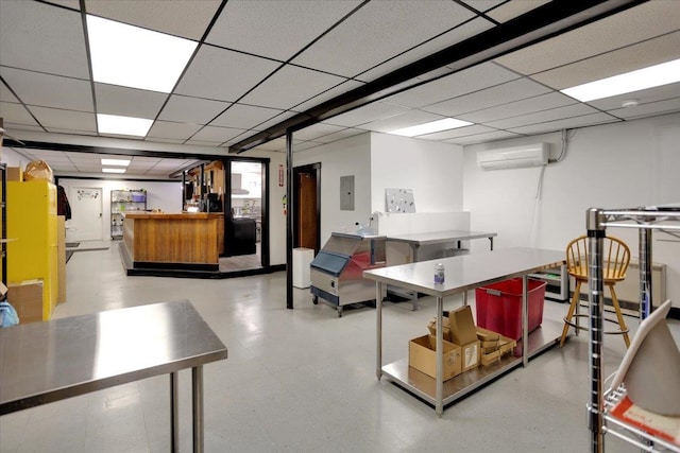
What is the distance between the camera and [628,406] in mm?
861

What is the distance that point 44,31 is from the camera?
2.31 metres

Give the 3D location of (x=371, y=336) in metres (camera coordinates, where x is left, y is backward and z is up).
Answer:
(-0.34, -3.86, -1.20)

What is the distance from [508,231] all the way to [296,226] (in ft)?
13.5

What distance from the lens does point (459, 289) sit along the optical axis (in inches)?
92.2

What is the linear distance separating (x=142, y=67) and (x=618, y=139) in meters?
5.82

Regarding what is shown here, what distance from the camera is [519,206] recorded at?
19.8ft

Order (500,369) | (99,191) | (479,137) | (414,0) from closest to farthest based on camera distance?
(414,0) < (500,369) < (479,137) < (99,191)

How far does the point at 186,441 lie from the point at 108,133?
5.27 m

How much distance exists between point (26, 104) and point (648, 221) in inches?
216

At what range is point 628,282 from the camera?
4.54 m

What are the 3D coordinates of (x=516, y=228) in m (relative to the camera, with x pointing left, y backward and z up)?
(-3.04, -6.08, -0.04)

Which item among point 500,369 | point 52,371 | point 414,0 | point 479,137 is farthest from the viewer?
point 479,137

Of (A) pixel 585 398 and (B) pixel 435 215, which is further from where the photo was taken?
(B) pixel 435 215

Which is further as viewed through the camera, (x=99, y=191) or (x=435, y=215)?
(x=99, y=191)

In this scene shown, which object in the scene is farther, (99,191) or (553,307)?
(99,191)

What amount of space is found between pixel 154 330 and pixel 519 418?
2.33 metres

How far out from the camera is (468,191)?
266 inches

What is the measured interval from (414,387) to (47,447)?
2343 millimetres

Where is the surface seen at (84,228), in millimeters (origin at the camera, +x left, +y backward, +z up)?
(9709, -13461, -81)

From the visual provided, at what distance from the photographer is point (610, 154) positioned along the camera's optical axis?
4.97m

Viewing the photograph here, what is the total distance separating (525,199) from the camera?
234 inches

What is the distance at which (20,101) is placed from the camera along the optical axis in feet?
12.6
